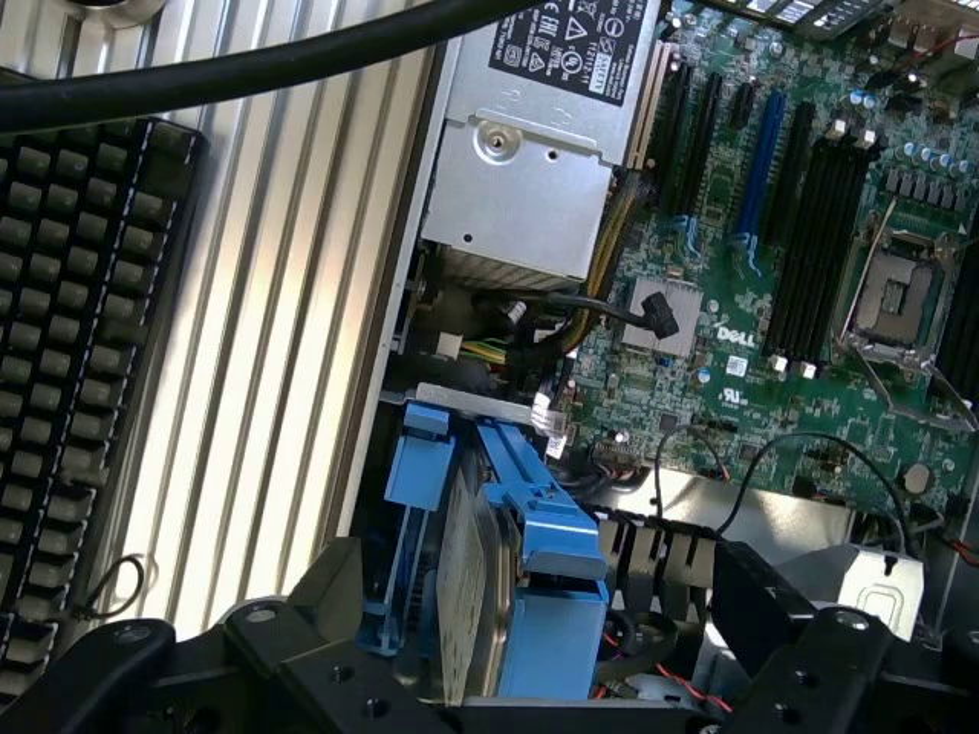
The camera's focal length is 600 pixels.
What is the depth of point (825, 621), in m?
0.100
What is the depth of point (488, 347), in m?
0.299
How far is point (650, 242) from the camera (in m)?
0.376
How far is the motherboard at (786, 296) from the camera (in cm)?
38.7
